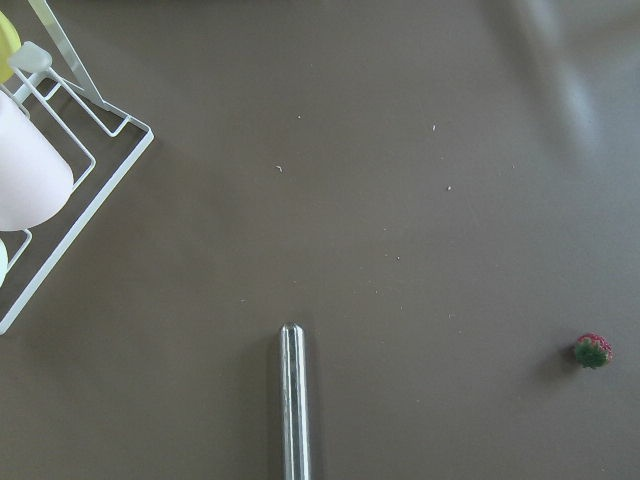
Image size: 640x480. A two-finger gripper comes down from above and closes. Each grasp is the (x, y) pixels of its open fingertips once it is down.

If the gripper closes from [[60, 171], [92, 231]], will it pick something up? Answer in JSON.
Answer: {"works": false, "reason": "slips"}

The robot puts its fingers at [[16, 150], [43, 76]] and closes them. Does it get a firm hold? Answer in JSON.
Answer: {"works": false, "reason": "finger_hits_object"}

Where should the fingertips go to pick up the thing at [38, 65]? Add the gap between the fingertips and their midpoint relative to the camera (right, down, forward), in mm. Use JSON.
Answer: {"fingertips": [[17, 120], [50, 39]], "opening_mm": 68, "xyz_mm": [-201, -115, 325]}

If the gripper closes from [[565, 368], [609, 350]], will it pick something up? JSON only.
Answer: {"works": true}

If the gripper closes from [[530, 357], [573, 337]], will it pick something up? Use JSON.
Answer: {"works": false, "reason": "finger_hits_object"}

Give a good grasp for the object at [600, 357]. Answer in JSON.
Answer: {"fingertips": [[577, 325], [590, 379]]}

